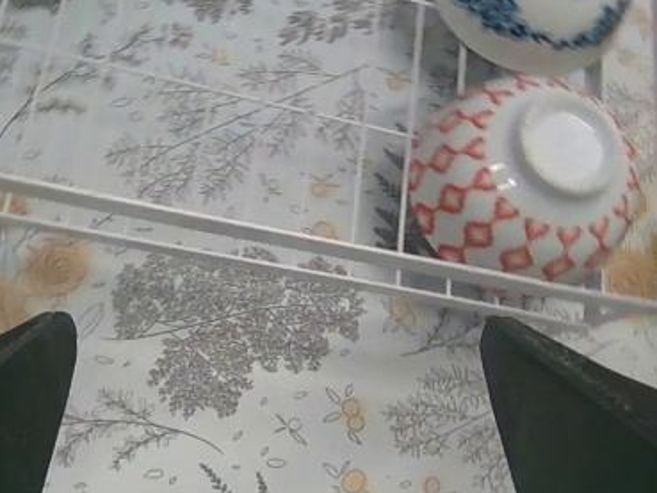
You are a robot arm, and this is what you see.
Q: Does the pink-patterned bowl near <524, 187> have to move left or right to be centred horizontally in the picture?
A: left
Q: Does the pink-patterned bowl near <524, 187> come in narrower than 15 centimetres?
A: yes
